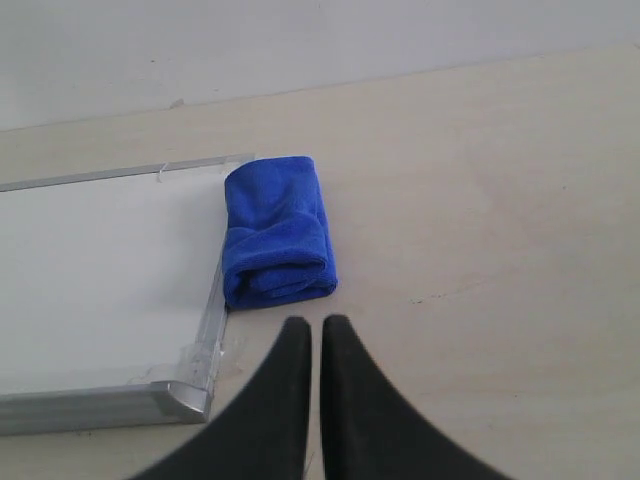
Prompt: Hey, how wide's the blue cloth at (278, 262)?
Response: Around 8.1 centimetres.

Prompt: If you measured from the camera, would the blue cloth at (278, 262) or the whiteboard at (110, 274) be closer?
Response: The blue cloth.

Prompt: Using depth, how far is the whiteboard at (110, 274) from the blue cloth at (278, 262)?
Response: Around 16.2 centimetres.

